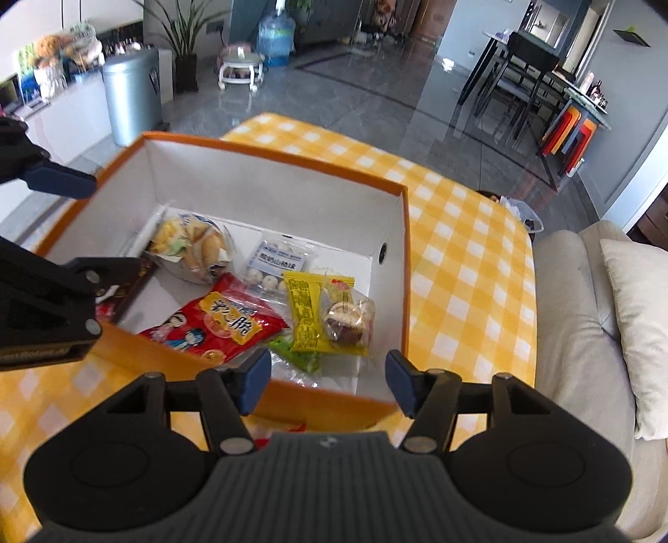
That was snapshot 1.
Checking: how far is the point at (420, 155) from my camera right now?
~142.1cm
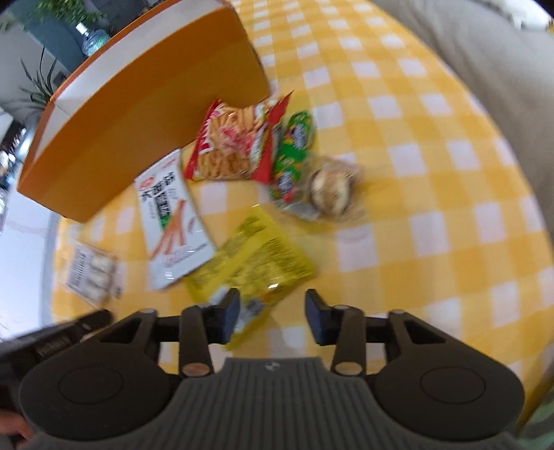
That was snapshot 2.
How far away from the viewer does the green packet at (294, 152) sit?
~18.4cm
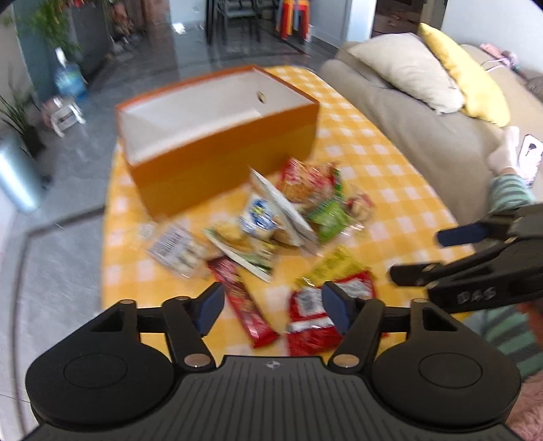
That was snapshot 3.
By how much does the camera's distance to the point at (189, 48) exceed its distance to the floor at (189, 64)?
~38.1cm
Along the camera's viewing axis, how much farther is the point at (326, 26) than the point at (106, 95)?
~43.8cm
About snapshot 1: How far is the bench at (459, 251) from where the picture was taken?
~41.8cm
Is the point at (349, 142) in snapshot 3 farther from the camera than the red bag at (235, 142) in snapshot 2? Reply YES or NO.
YES
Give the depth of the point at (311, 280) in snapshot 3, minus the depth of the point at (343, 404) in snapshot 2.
25.9cm
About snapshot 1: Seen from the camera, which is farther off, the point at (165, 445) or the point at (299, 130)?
The point at (299, 130)
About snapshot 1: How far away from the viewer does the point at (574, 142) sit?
~165.3cm
